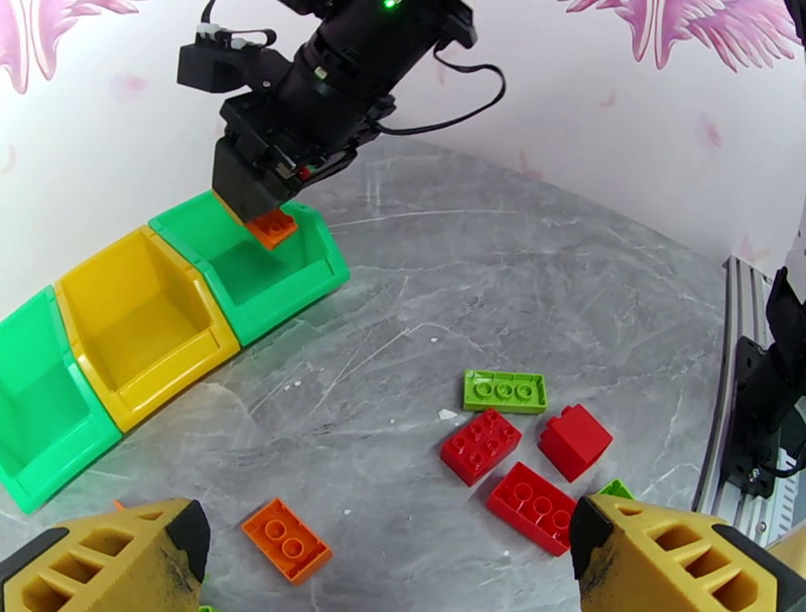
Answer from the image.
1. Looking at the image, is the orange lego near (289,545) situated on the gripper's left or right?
left
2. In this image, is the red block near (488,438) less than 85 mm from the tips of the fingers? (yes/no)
no
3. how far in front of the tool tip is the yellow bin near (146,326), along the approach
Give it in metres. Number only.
0.269
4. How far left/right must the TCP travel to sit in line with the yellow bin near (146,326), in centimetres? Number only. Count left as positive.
24.6
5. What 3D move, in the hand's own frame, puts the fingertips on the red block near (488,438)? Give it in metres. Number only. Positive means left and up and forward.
[-0.064, -0.111, 0.146]
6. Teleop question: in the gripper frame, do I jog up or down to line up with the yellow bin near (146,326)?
down
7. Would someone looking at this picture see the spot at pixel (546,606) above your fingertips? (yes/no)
no
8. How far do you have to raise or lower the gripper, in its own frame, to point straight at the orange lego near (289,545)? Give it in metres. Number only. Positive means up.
-0.136
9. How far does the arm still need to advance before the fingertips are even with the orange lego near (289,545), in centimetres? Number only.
7.6
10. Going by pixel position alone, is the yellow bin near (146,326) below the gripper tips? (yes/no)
no
